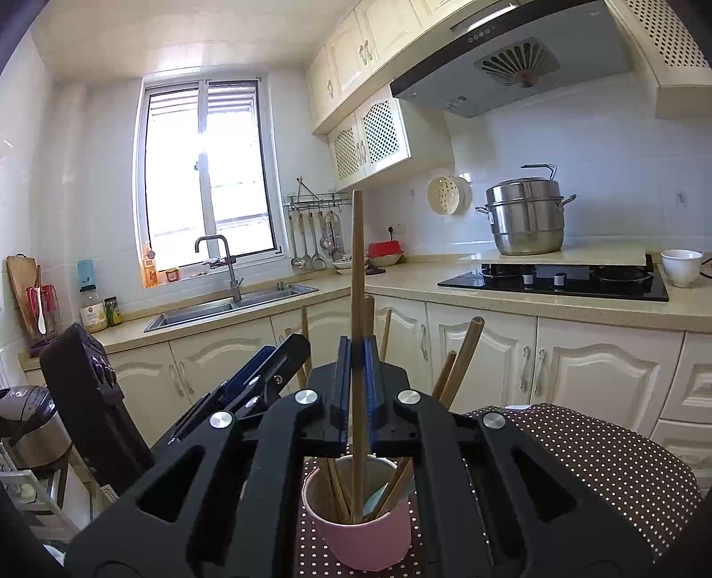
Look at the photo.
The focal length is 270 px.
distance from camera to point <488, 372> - 710 millimetres
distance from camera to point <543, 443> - 242 millimetres
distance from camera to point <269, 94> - 1504 millimetres
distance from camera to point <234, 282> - 1342 millimetres
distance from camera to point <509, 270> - 805 millimetres
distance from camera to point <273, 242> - 1675 millimetres
